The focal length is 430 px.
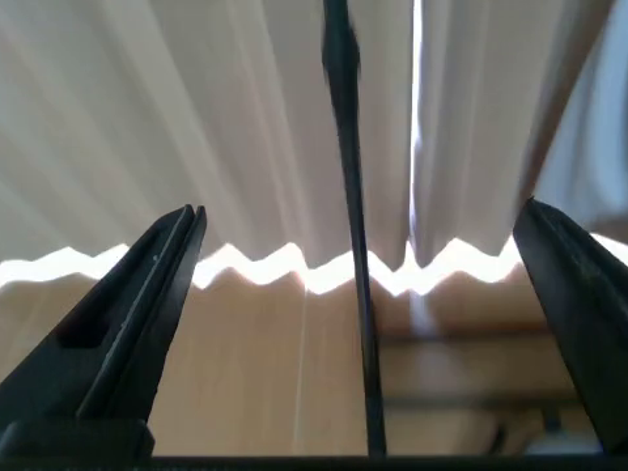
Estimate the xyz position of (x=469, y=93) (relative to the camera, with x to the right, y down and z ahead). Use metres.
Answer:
(0.277, -0.255, 0.752)

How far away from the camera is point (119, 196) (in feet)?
3.436

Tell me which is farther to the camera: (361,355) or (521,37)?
(361,355)

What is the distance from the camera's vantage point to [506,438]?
2.962 ft

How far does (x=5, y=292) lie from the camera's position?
1.374m

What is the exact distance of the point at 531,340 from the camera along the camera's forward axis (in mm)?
1011

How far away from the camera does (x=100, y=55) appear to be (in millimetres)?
746

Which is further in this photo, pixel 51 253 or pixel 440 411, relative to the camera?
pixel 51 253

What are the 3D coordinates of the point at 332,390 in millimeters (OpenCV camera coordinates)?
(44, 369, 1010)

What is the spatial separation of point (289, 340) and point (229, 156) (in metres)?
0.495

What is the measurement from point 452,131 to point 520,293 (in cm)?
51.7

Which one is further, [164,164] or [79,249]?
[79,249]

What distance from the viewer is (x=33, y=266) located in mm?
1386

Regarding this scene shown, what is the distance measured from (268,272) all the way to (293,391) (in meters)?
0.351

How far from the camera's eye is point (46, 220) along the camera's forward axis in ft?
3.839

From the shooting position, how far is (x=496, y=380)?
3.186 feet

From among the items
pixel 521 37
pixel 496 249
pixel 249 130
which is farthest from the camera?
pixel 496 249

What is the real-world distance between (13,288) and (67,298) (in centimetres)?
21.1

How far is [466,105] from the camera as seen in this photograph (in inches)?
30.43

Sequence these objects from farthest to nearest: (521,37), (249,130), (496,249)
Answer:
(496,249) → (249,130) → (521,37)

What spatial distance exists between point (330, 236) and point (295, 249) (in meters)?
0.139

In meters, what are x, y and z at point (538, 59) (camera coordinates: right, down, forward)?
(0.364, -0.286, 0.675)

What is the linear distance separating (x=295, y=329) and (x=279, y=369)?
112 millimetres
